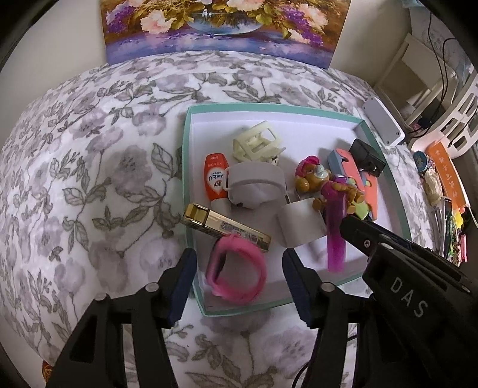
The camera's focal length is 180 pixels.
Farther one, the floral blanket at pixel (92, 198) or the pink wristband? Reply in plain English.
The floral blanket.
